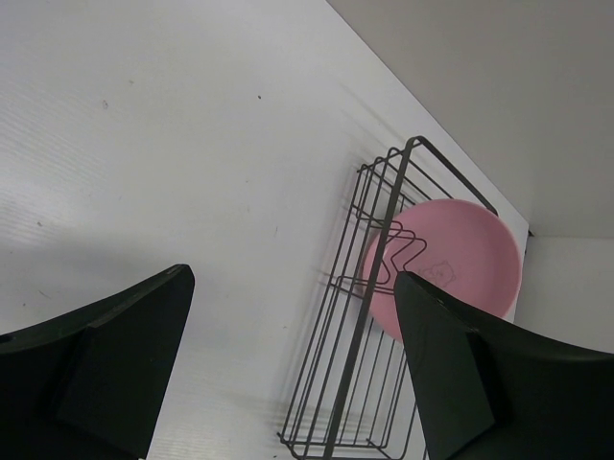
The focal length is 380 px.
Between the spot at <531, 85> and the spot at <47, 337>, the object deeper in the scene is the spot at <531, 85>.
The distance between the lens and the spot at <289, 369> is 45.9 cm.
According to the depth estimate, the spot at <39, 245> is 29.7 cm from the camera.
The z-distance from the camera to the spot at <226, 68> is 40.2 cm.
